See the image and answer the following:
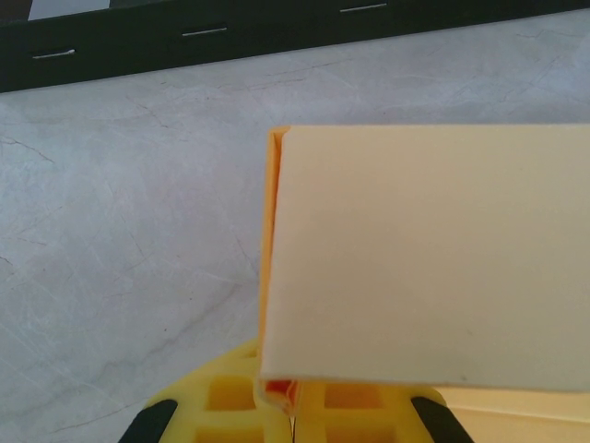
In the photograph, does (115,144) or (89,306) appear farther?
(115,144)

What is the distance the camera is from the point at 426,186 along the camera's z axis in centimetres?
5.5

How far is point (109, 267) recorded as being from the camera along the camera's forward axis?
0.163m

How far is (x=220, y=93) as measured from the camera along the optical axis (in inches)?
7.61

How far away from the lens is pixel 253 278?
154mm

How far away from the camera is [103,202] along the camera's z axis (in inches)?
6.91

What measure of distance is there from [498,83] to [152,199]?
0.589 feet

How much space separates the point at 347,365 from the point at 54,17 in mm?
204

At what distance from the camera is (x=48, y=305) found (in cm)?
15.9

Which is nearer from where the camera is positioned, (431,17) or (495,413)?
(495,413)

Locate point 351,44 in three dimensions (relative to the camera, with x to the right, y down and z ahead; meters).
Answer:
(0.034, -0.097, 0.197)

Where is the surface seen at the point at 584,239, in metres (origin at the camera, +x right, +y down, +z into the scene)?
(0.042, 0.002, 0.051)

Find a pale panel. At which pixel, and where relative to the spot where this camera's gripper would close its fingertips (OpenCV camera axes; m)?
(423, 249), offset (0.019, -0.031, -0.041)

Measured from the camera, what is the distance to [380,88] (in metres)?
0.184

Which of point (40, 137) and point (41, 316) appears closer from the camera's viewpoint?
point (41, 316)

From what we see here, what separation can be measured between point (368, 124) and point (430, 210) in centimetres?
13.3

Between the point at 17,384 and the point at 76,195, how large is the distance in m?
0.086

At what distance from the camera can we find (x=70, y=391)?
0.144m
